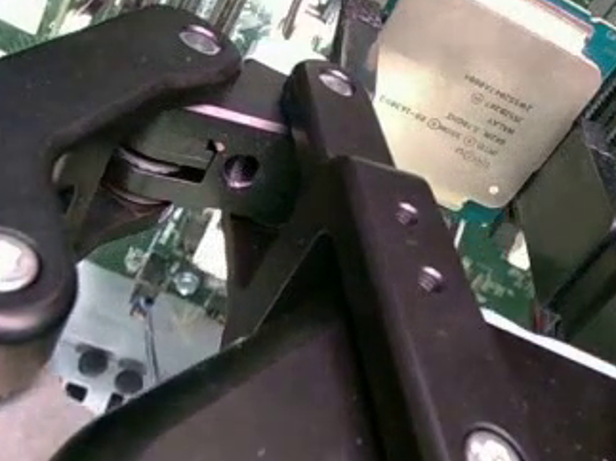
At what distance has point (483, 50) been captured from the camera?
0.136 metres

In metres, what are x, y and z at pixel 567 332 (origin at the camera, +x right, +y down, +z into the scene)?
(0.043, 0.017, 0.123)

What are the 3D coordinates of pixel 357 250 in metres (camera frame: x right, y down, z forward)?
(0.005, 0.002, 0.079)

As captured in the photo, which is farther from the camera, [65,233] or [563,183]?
[563,183]

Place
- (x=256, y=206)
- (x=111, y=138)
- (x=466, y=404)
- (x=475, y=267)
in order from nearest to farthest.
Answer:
(x=466, y=404), (x=111, y=138), (x=256, y=206), (x=475, y=267)

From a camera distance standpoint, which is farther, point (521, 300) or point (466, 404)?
point (521, 300)

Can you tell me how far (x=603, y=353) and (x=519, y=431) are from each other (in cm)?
4.6

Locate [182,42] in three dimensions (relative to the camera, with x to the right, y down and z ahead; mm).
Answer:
(-17, -26, 104)

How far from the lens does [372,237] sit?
0.079 m

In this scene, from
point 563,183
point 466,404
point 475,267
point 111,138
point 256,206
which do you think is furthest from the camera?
point 475,267

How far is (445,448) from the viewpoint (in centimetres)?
6.1

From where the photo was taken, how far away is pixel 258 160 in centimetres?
10.8

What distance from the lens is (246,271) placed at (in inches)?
4.33

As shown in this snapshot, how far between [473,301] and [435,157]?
7.7 cm

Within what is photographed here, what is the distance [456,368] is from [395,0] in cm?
8.9

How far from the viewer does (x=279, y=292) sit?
96mm

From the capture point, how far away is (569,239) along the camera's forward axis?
0.432ft

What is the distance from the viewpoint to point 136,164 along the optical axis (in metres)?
0.103

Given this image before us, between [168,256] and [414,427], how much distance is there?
19.3 centimetres

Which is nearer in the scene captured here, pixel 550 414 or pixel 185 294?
pixel 550 414

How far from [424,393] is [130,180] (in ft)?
0.181

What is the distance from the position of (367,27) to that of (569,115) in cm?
4.4

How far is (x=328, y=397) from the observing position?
2.73 inches
